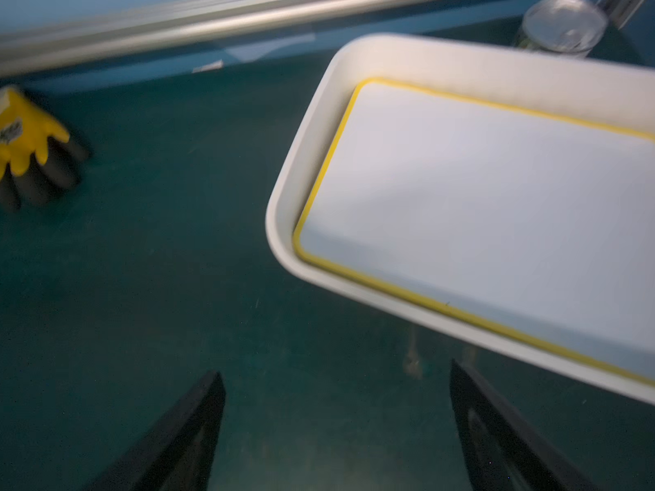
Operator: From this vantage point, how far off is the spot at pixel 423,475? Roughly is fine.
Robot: 22 centimetres, roughly.
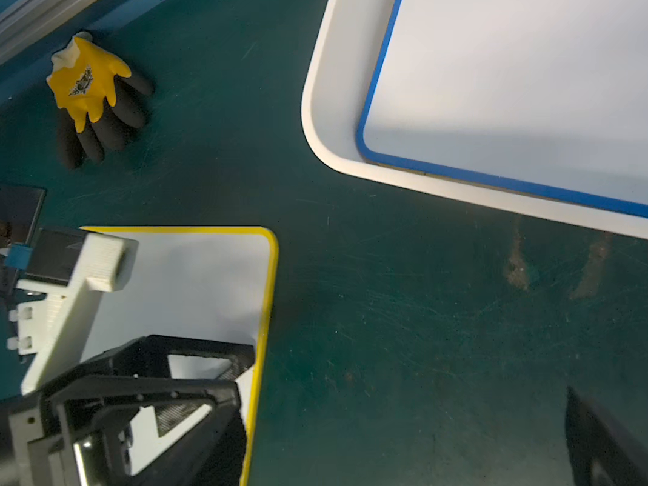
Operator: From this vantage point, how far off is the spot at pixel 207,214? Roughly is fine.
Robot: 41 centimetres, roughly.
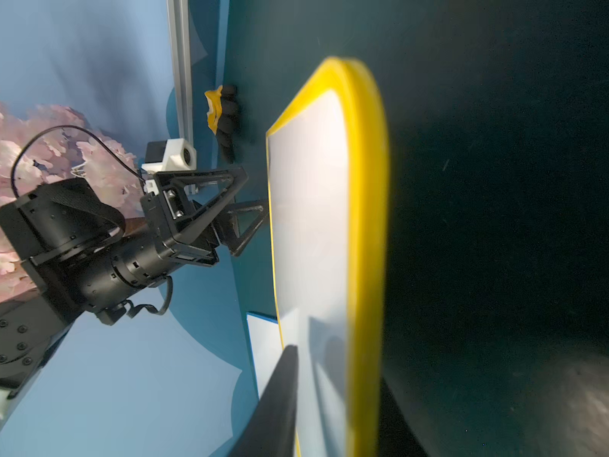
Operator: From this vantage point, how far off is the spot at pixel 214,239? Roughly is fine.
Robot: 31 centimetres, roughly.
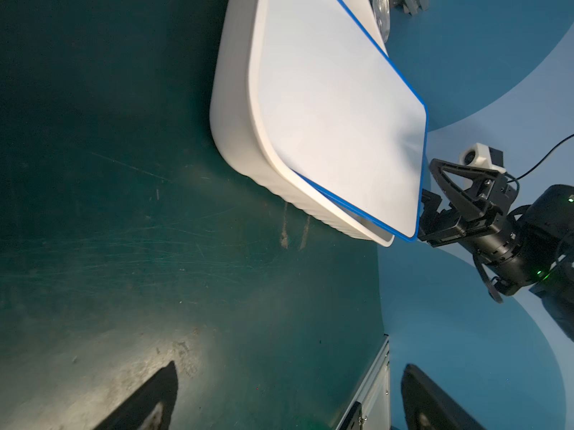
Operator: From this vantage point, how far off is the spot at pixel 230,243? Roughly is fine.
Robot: 22 centimetres, roughly.
